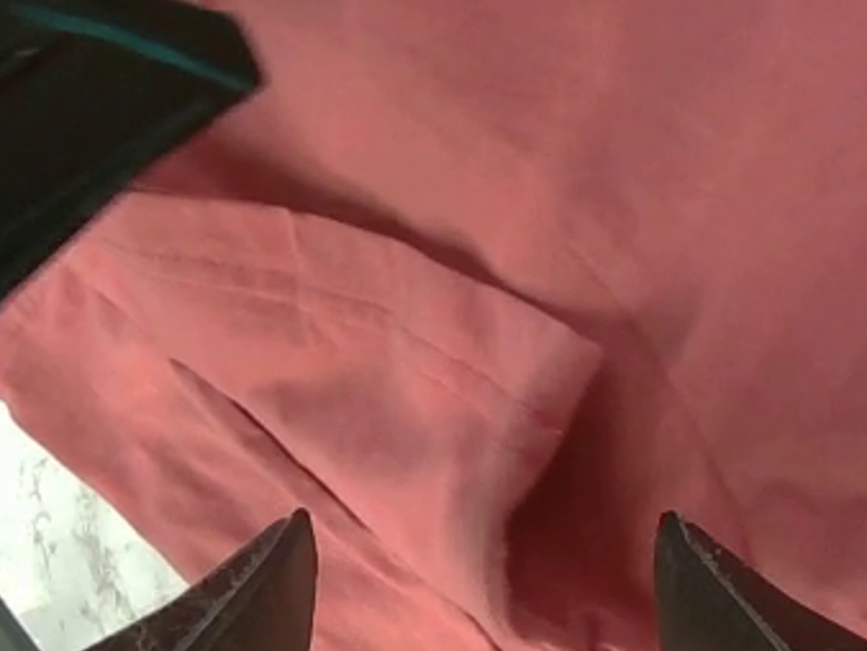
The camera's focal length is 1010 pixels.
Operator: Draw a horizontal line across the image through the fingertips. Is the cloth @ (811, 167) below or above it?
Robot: above
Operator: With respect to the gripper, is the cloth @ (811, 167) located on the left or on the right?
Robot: right
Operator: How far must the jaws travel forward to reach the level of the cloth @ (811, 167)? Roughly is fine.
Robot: 0.05 meters
